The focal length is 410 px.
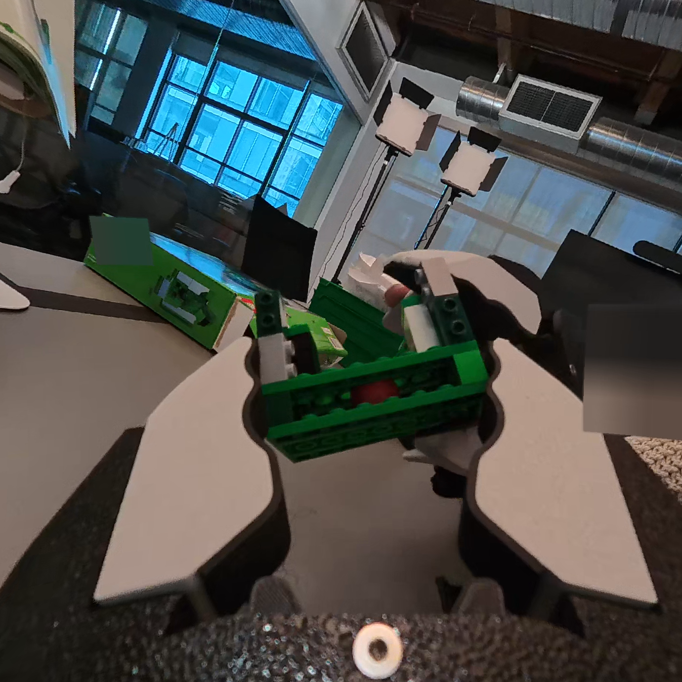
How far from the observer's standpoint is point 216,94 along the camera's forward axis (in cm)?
516.3

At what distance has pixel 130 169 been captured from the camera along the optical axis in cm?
384.7

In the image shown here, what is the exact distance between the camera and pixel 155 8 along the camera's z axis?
4893mm

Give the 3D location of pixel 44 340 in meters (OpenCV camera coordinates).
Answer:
(-0.230, 0.003, 0.340)

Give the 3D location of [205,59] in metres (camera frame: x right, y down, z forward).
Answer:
(-1.508, -3.165, 5.047)

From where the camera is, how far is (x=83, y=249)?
295.9 centimetres

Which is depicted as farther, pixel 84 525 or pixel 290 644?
pixel 84 525

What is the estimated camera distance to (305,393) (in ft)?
0.399

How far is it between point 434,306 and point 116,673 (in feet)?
0.358

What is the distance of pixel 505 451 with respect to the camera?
0.261 feet

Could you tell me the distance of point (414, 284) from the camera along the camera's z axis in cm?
14.8

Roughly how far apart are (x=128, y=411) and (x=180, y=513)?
25.6 cm

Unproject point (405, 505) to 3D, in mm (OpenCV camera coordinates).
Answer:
(58, 147, 347)

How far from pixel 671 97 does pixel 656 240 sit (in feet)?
3.816

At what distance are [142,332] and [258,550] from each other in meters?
0.439

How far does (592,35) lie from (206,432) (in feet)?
14.010

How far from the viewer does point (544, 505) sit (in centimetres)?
6.7

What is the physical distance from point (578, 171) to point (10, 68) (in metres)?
4.630

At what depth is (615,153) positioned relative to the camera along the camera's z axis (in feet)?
10.461
